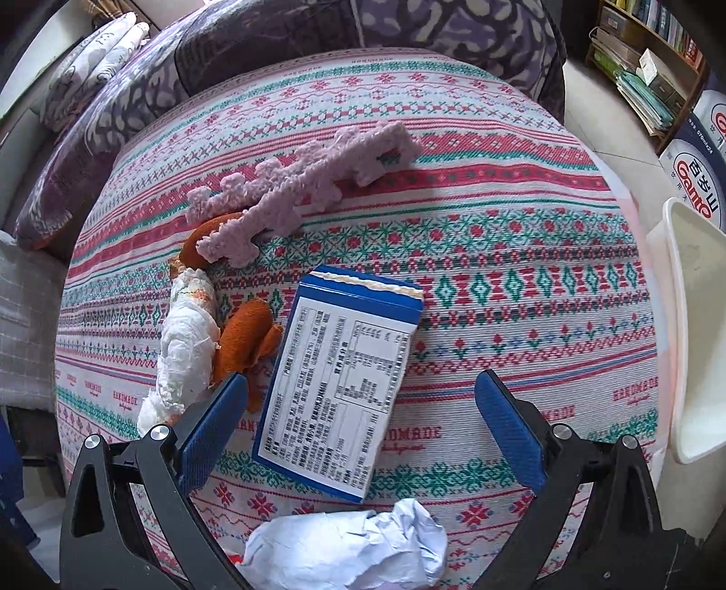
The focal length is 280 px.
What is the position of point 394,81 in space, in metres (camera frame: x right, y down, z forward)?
(0.026, -0.180, 0.184)

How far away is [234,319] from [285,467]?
2.99 inches

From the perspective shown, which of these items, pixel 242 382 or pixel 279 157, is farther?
pixel 279 157

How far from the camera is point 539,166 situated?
0.14 m

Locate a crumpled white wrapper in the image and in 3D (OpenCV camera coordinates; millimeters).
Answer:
[186,350], at (-77, 23, 103)

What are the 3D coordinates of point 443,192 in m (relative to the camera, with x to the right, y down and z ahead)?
(0.045, -0.059, 0.146)

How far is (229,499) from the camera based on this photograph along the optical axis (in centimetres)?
12.1

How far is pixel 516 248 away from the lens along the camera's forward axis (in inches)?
5.07

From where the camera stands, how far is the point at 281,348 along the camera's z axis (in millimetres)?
119

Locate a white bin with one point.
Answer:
[690,327]

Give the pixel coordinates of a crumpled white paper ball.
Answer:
(350, 545)

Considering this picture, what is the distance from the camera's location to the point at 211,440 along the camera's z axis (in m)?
0.07

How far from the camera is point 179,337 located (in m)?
0.10

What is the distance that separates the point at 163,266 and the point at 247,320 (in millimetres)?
109

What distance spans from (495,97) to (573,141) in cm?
7.7

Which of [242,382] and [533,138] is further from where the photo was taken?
[533,138]

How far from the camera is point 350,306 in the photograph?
0.12 metres

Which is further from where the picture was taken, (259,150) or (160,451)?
(259,150)

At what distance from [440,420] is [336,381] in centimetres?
5.2

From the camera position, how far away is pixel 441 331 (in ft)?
0.42
